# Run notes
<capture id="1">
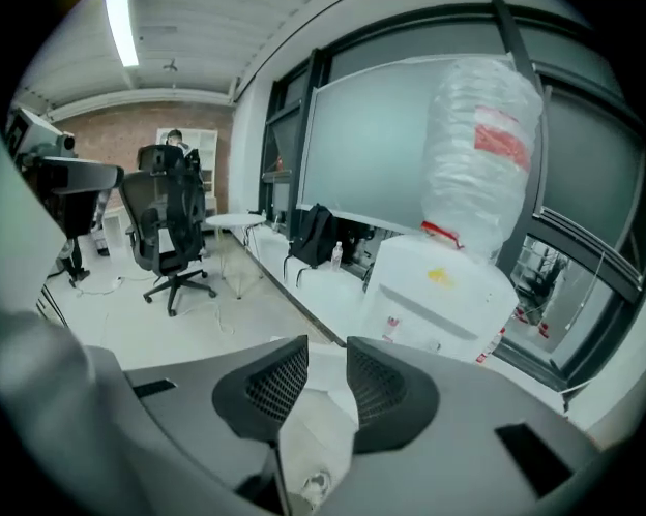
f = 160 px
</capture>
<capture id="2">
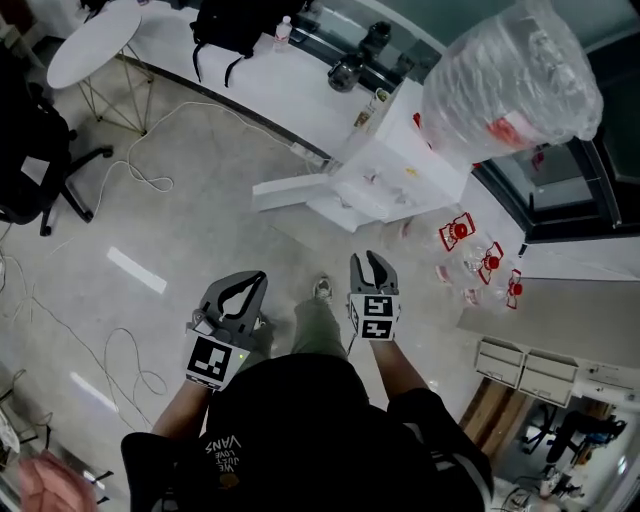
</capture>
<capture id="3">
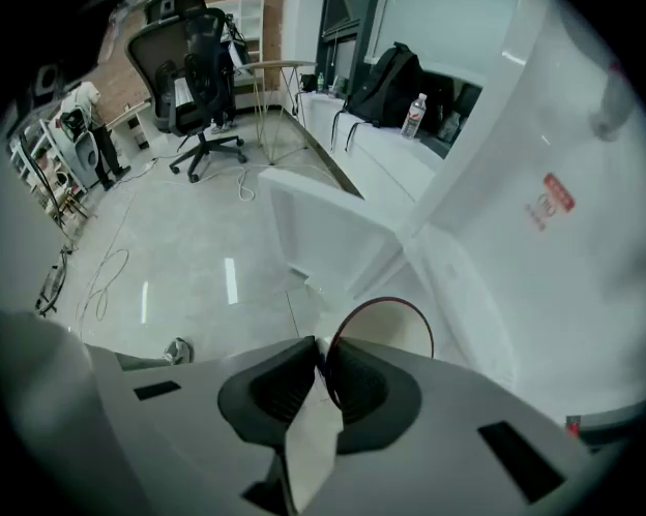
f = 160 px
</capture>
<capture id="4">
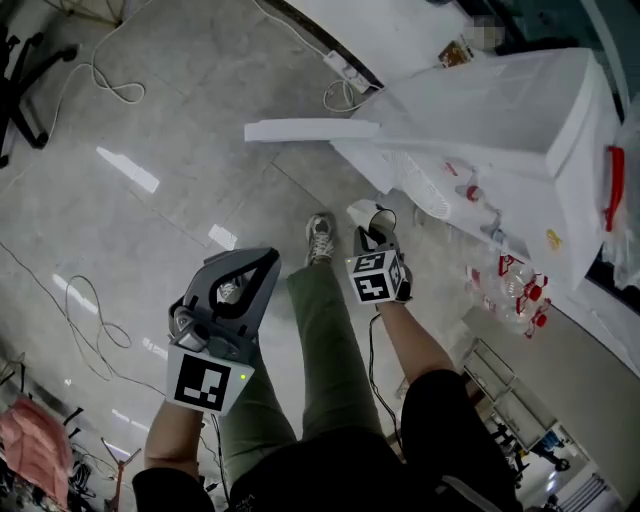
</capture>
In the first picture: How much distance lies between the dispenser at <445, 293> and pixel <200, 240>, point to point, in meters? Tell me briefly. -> About 1.519 m apart.
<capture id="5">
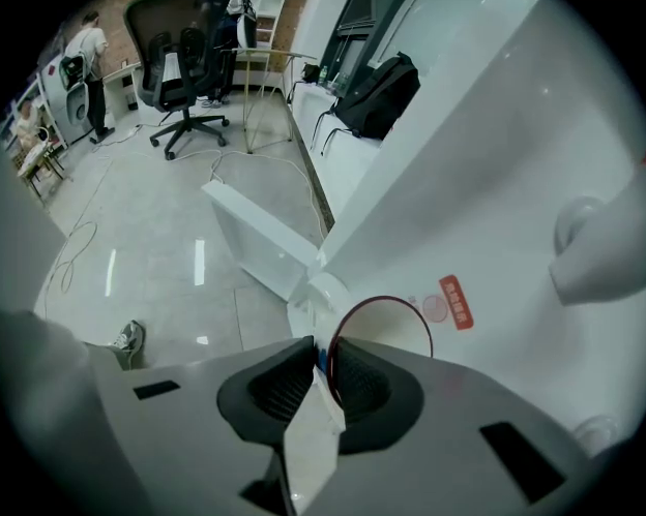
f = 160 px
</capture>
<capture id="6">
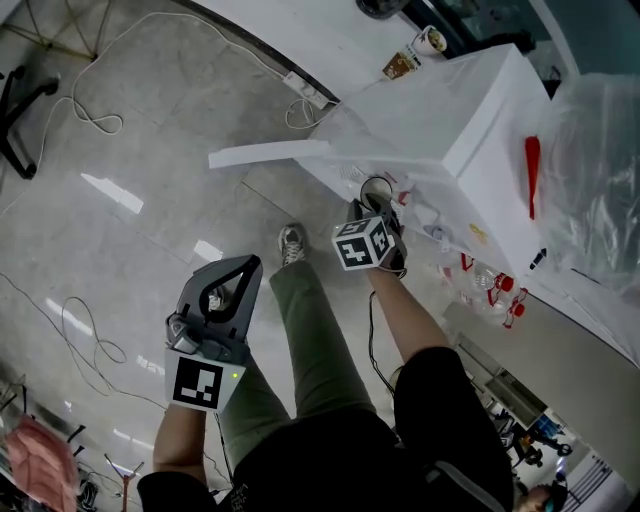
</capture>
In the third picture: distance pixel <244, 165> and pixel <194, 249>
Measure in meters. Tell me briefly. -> My estimate is 0.770 m.
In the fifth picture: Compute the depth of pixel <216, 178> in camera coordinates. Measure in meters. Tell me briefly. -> Close to 0.775 m.
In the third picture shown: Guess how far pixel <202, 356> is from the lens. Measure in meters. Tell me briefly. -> 0.418 m or so.
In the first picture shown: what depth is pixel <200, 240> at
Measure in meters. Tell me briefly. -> The depth is 1.091 m.
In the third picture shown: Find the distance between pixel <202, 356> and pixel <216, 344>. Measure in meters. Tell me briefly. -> Approximately 0.073 m.
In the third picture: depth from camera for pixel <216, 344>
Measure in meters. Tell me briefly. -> Its depth is about 0.449 m.
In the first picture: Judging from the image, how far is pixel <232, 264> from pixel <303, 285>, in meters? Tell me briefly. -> Straight line: 1.231 m.
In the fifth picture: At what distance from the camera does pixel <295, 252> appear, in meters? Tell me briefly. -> It's roughly 0.273 m from the lens.
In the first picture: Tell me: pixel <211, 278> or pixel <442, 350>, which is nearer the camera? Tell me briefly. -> Pixel <442, 350>.
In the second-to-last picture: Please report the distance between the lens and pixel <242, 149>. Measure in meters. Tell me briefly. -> Maybe 0.956 m.
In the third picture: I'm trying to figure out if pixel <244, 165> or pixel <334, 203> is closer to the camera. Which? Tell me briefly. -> Pixel <334, 203>.
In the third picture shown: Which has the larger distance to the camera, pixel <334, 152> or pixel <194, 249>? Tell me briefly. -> It would be pixel <334, 152>.
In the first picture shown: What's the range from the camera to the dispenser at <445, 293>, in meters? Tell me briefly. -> Approximately 0.270 m.
